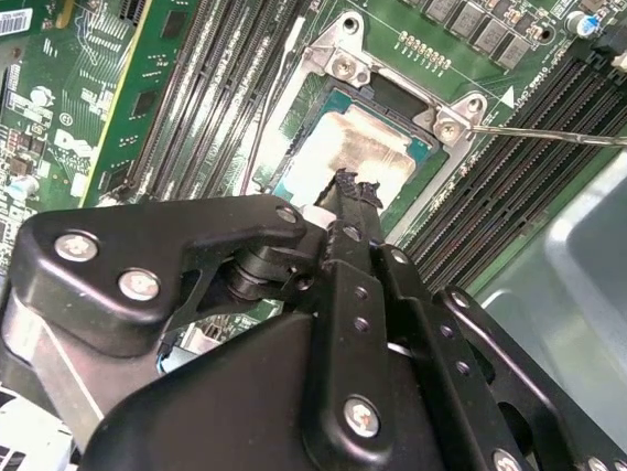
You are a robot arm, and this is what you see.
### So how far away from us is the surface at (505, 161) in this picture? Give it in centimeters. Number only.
17.7

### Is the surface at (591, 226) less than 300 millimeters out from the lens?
Yes.

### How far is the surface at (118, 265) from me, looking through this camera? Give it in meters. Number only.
0.070

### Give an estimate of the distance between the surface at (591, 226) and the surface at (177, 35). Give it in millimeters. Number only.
175

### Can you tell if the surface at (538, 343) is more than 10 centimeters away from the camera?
Yes.

